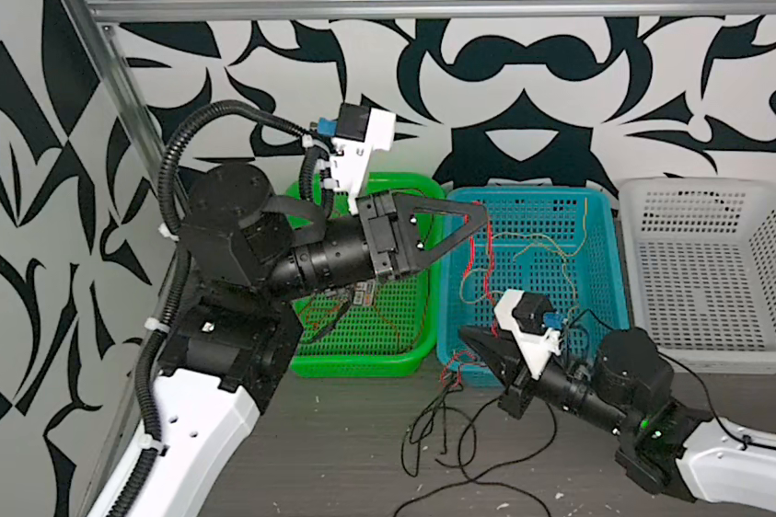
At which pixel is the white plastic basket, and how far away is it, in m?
(721, 273), 1.163 m
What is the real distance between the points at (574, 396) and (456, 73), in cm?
58.7
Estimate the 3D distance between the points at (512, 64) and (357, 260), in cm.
61.8
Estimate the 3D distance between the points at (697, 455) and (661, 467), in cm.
4.7
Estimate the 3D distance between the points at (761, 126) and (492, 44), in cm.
46.5
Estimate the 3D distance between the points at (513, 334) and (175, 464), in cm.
32.1
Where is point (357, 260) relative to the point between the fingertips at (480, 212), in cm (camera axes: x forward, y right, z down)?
-3.8, -9.7, 4.3
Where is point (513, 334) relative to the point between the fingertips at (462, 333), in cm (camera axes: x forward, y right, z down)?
-10.0, 5.2, -0.5
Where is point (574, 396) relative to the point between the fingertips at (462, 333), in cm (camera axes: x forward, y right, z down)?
-7.3, 11.5, 5.8
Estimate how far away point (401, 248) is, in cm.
55.8
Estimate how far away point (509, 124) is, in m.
1.14
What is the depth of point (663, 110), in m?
1.12
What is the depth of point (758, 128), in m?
1.15
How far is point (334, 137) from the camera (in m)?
0.57
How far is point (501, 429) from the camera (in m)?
0.97
